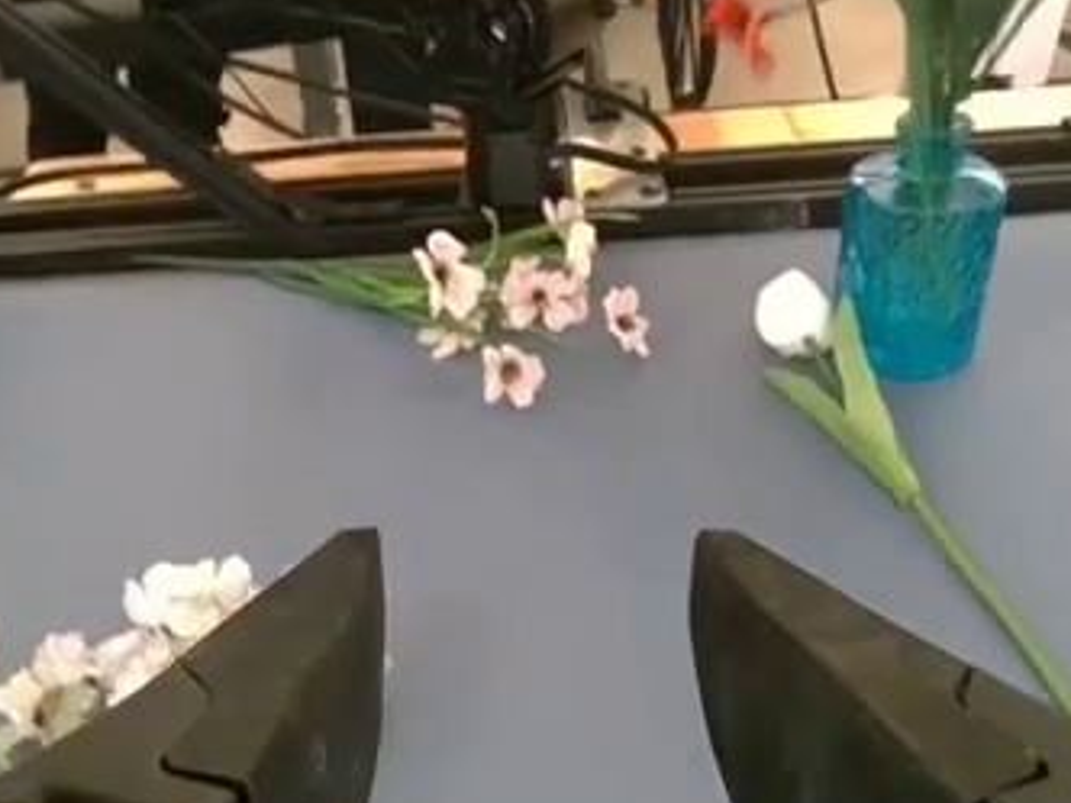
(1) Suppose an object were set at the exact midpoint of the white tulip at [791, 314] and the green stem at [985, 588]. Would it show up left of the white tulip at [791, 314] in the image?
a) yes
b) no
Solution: b
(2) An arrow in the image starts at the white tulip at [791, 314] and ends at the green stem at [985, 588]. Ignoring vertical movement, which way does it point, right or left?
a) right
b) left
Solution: a
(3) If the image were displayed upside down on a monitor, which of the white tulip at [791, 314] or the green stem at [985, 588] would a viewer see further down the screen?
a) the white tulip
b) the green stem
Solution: a
